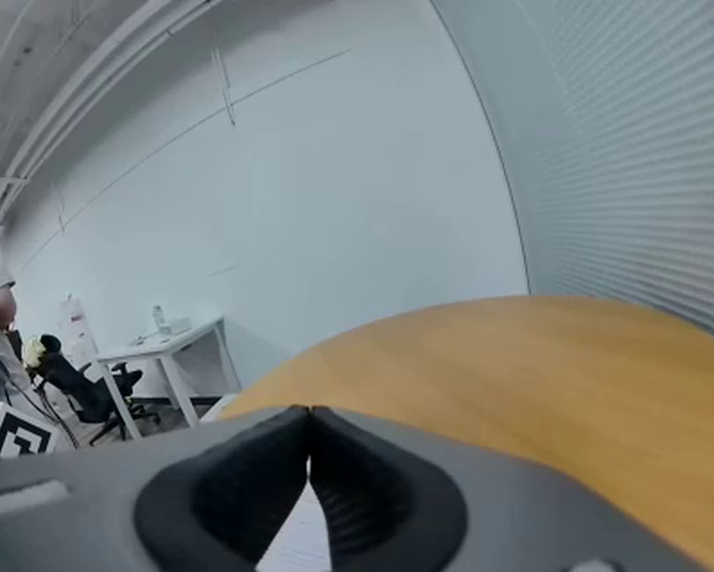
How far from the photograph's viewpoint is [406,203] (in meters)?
1.548

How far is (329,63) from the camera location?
1436mm

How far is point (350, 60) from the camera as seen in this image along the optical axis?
1.416 metres

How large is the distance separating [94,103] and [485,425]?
305.3cm

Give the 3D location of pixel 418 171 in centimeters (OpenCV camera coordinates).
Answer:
(37.1, -65.8, 149.9)

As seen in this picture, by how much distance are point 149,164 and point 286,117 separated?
4.143 ft

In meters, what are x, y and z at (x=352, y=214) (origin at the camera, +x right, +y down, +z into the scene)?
(-0.021, -0.434, 1.606)

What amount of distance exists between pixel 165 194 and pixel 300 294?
136.6cm

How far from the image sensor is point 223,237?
1.739 meters

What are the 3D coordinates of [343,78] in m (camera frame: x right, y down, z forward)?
(-0.043, -1.309, 1.446)

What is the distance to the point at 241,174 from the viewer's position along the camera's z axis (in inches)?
64.57

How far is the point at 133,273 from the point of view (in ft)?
6.272

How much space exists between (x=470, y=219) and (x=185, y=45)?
8.501 ft

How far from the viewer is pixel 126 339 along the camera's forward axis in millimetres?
2080

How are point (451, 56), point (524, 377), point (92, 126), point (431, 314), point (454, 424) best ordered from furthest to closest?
point (92, 126), point (451, 56), point (431, 314), point (524, 377), point (454, 424)

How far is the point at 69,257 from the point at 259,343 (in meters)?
2.622

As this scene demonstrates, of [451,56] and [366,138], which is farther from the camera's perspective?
[366,138]

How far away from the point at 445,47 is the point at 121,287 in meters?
3.122

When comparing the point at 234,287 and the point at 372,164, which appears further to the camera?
the point at 234,287

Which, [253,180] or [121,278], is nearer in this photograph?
[253,180]

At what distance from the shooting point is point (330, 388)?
1.898ft

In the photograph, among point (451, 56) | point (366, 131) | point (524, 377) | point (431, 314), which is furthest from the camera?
point (366, 131)

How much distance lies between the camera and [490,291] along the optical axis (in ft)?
5.053
